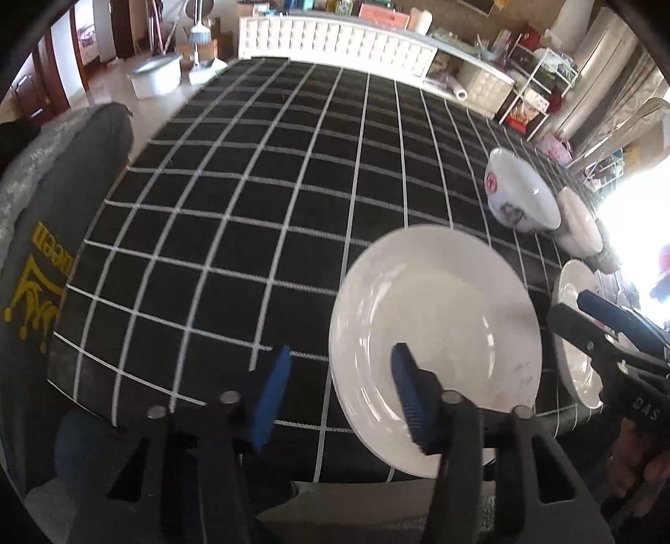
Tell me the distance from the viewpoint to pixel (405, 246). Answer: 6.9 inches.
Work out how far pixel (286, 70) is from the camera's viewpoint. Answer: 12.7 inches.
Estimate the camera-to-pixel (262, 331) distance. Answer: 6.5 inches.
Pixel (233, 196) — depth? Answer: 7.9 inches.
